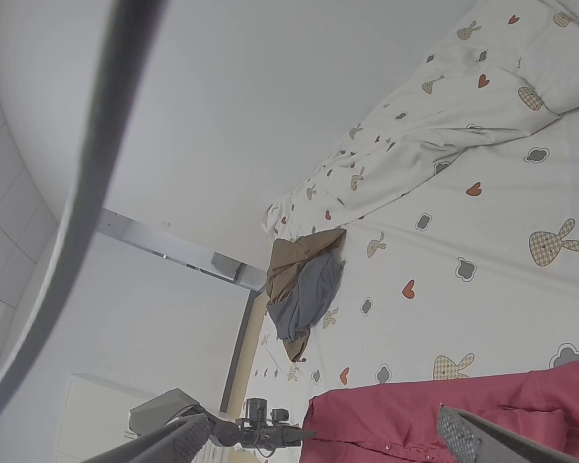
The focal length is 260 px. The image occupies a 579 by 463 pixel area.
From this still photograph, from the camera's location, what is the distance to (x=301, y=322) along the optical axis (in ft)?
2.64

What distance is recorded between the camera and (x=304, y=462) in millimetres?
480

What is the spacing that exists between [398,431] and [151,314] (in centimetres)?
341.8

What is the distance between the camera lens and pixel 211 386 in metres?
2.86

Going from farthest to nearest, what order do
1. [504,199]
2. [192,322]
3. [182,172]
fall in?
[192,322] → [182,172] → [504,199]

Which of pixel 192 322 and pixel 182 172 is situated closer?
pixel 182 172

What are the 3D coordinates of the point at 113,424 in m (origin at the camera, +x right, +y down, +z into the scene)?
(-1.943, 1.854, 1.951)

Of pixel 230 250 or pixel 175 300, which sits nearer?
pixel 230 250

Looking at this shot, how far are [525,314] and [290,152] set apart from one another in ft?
4.22

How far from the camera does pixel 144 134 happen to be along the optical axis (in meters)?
1.52

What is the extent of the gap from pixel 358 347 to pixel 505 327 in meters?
0.36

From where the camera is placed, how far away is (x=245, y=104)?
4.001 feet

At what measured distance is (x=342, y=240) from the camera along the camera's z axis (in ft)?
3.03

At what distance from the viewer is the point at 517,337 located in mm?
249

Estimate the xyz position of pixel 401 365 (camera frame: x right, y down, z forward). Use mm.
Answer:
(213, 252, 419)

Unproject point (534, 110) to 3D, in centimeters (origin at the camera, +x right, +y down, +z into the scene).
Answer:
(41.1, -24.2, 32.4)

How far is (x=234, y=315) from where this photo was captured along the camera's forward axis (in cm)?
342.4

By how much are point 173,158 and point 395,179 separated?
1434 mm

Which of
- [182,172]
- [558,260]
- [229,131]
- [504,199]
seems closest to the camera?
[558,260]

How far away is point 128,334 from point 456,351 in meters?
3.53

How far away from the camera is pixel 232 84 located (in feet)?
3.76

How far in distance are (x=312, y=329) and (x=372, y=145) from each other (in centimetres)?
67.6

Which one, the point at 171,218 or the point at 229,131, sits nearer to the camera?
the point at 229,131
